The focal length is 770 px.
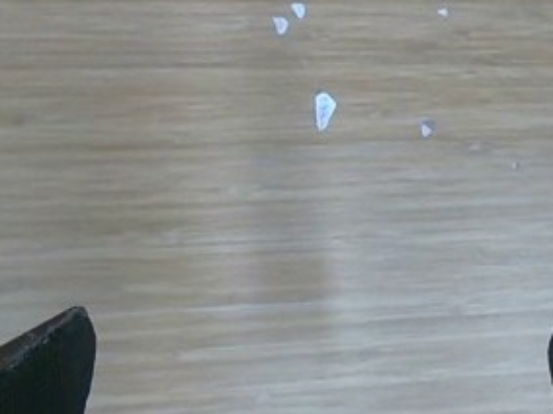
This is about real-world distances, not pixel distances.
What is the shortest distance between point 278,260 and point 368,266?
0.04m

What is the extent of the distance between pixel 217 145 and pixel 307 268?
6.6cm

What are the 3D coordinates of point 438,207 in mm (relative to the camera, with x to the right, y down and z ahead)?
(73, 0, 341)

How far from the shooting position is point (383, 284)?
338 millimetres

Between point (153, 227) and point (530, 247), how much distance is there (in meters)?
0.17

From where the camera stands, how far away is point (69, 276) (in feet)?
1.07

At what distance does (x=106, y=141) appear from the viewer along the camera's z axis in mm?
330

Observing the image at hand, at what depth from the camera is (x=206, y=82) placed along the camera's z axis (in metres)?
0.33

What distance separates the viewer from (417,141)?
341 millimetres

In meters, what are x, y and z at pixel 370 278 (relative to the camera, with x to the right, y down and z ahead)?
(0.042, 0.032, 0.337)

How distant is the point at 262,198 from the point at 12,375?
0.736 ft

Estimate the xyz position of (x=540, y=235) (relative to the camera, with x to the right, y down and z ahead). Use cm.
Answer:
(12.2, 1.3, 34.5)

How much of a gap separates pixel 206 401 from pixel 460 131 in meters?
0.16

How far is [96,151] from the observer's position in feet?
1.08

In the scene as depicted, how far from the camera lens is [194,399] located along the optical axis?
0.33m

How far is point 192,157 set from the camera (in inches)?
13.09

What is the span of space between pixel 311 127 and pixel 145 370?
4.95 inches

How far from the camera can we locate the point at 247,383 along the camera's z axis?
13.04 inches
